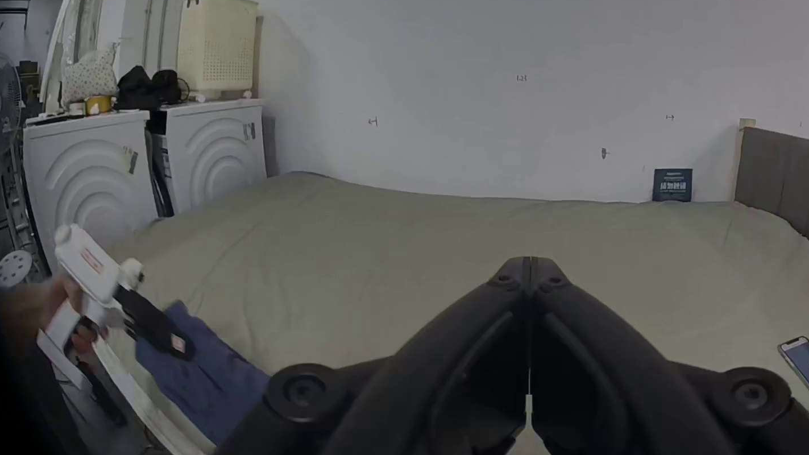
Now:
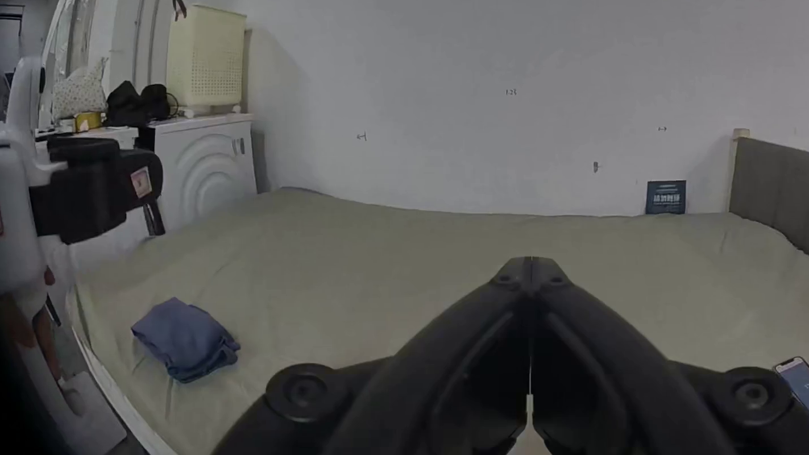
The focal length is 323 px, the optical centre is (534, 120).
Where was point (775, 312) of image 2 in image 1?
[779, 296]
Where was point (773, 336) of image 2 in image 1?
[777, 318]
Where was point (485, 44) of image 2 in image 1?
[495, 31]
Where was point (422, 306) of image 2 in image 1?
[432, 283]
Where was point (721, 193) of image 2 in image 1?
[727, 182]
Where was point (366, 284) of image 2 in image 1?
[376, 262]
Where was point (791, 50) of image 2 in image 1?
[797, 43]
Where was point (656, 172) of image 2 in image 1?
[663, 160]
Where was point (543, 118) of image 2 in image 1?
[552, 104]
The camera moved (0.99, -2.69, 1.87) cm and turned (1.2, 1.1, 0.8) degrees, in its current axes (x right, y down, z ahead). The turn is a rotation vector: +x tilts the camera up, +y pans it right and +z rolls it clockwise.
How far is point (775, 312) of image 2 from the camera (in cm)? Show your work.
Match in image 1: (779, 296)
Lens distortion: too large to triangulate
Estimated depth ≈ 47.6 cm
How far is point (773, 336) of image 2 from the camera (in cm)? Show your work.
Match in image 1: (777, 318)
Lens distortion: too large to triangulate
Estimated depth ≈ 41.4 cm
